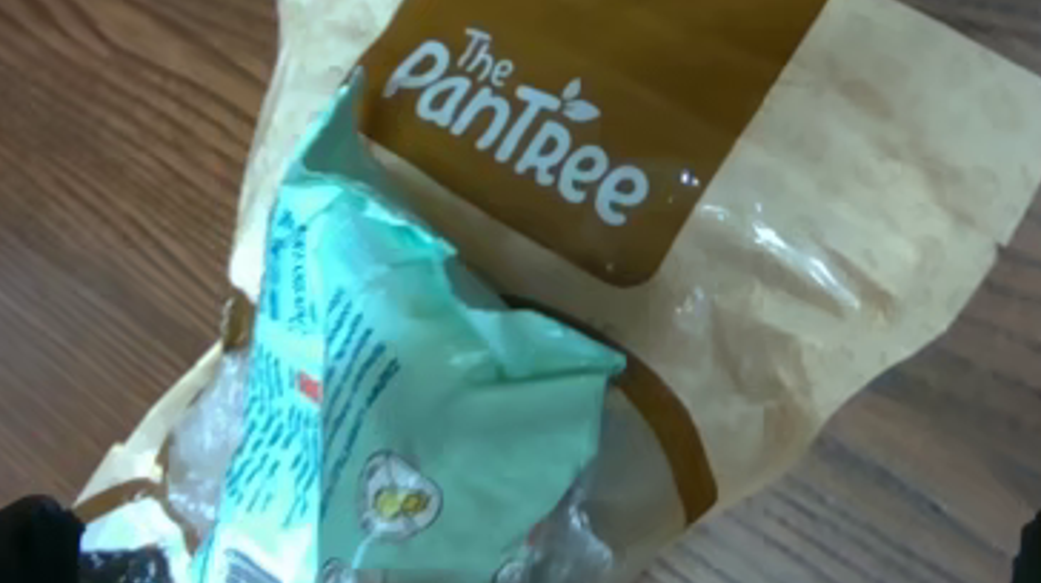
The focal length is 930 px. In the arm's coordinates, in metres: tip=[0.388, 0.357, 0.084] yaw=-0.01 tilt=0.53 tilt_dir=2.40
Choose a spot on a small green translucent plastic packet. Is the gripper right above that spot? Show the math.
Small green translucent plastic packet: pixel (424, 398)
Where the gripper would land: (717, 402)
Offset right in the image ≈ -0.026 m
Offset up in the image ≈ 0.010 m
Image right, in the arm's axes = (cos(yaw), sin(yaw)) = (cos(-0.01), sin(-0.01)) = (1.000, -0.010)
Image up, in the arm's axes = (-sin(yaw), cos(yaw)) = (0.010, 1.000)
Move = offset right × image right + offset up × image up = -0.026 × (1.000, -0.010) + 0.010 × (0.010, 1.000) = (-0.026, 0.010) m
Target = tip + move = (0.388, 0.357) + (-0.026, 0.010) = (0.362, 0.367) m
Length of the move = √((-0.026)² + 0.010²) = 0.028 m
Lined up (within 0.02 m)? 0.028 ≥ 0.02, so no
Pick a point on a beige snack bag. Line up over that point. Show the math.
Beige snack bag: pixel (724, 158)
Where the gripper would land: (717, 402)
Offset right in the image ≈ -0.001 m
Offset up in the image ≈ 0.039 m
Image right, in the arm's axes = (cos(yaw), sin(yaw)) = (cos(-0.01), sin(-0.01)) = (1.000, -0.010)
Image up, in the arm's axes = (-sin(yaw), cos(yaw)) = (0.010, 1.000)
Move = offset right × image right + offset up × image up = -0.001 × (1.000, -0.010) + 0.039 × (0.010, 1.000) = (-0.001, 0.039) m
Target = tip + move = (0.388, 0.357) + (-0.001, 0.039) = (0.387, 0.396) m
Length of the move = √((-0.001)² + 0.039²) = 0.039 m
Lined up to begin with (within 0.02 m)? 0.039 ≥ 0.02, so no
